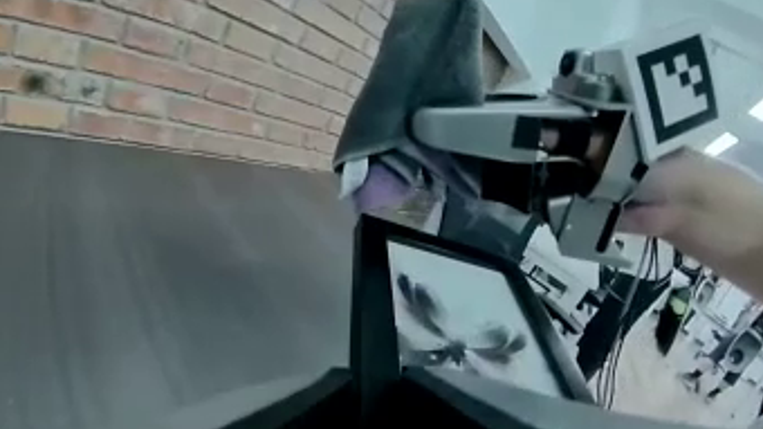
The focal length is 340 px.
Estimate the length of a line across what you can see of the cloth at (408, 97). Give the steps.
Actual size ≈ 7.7 cm
Edges: (361, 95), (482, 101)
Size in the image = √((482 − 361)² + (101 − 95)²) = 121 px
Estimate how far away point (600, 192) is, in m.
0.18
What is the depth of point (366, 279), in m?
0.14
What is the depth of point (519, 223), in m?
1.40
